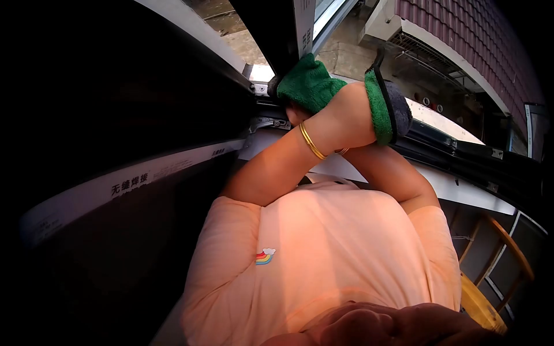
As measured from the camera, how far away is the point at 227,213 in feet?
0.80

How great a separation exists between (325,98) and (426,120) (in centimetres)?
39.9

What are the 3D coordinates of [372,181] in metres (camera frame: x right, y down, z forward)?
(0.164, 0.013, 0.300)

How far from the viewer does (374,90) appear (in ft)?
0.58

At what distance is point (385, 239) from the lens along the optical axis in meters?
0.19

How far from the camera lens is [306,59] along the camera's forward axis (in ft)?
0.77

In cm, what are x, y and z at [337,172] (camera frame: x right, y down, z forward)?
(14.4, -0.6, 46.5)

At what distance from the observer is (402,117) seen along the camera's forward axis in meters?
0.18

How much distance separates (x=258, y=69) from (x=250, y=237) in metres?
0.43

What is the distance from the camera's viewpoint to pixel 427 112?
1.273 ft

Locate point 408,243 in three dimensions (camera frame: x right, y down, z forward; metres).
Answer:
(0.169, 0.094, 0.183)

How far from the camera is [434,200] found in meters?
0.23

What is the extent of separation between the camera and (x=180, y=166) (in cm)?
18.9

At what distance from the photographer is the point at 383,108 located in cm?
17.0
